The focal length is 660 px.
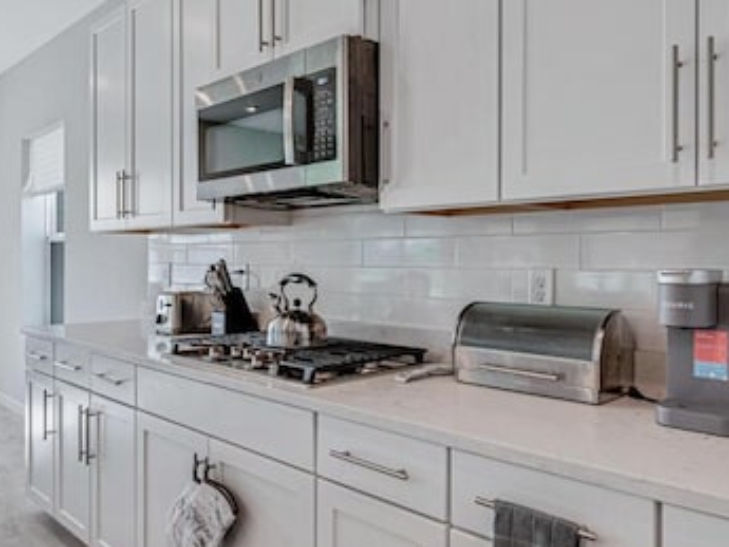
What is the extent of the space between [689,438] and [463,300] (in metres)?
0.86

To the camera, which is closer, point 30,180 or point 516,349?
point 516,349

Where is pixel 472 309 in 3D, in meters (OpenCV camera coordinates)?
(0.29, 0.10, 1.84)

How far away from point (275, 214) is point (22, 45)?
3.22m

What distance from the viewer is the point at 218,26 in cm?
229

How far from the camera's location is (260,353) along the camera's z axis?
1.94 metres

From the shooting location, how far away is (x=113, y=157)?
308 centimetres

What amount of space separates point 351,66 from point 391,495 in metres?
1.11

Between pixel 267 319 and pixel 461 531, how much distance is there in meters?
1.57

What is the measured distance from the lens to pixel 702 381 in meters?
1.38

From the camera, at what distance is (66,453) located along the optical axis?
8.97ft

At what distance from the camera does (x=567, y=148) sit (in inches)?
58.5

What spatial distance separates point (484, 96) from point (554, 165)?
259 millimetres

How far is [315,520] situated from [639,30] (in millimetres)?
1329

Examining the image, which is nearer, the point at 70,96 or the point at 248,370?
the point at 248,370

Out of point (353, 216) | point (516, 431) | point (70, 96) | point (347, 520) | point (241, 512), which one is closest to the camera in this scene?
point (516, 431)

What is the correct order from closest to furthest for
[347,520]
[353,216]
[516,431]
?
[516,431], [347,520], [353,216]

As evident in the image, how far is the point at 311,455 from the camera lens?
1.63 metres

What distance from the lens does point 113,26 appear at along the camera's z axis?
120 inches

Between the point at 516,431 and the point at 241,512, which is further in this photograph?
the point at 241,512

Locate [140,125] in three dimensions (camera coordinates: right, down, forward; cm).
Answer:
(-101, -67, 288)

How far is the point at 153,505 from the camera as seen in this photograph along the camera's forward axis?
220cm

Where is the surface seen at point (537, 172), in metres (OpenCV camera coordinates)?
(0.40, -0.23, 1.53)
